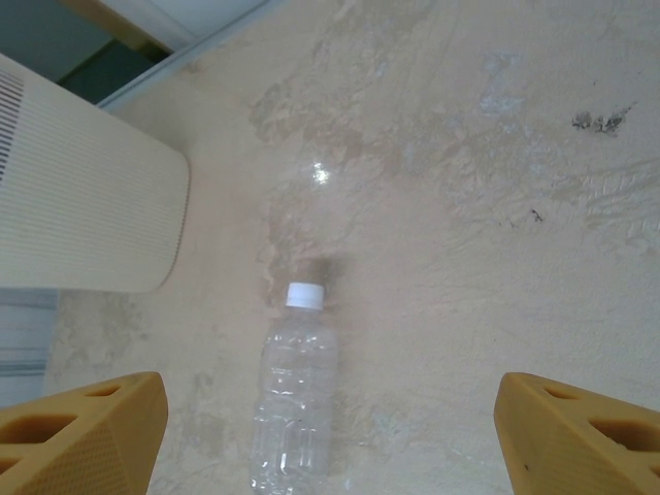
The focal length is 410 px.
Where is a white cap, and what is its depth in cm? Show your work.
Location: (303, 294)
Endpoints: (288, 293), (323, 297)
Apparent size = √((323 − 288)² + (297 − 293)²) = 35 px
Physical size ≈ 2.9 cm
Distance from the camera = focal length × physical size / apparent size = 410 × 2.9 / 35 = 34.0 cm
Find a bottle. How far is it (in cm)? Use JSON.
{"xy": [290, 459], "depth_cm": 31.3}
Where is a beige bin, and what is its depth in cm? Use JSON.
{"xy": [95, 191], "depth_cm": 42.4}
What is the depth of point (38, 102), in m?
0.384
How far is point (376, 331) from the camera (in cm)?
33.7
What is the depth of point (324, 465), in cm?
33.3
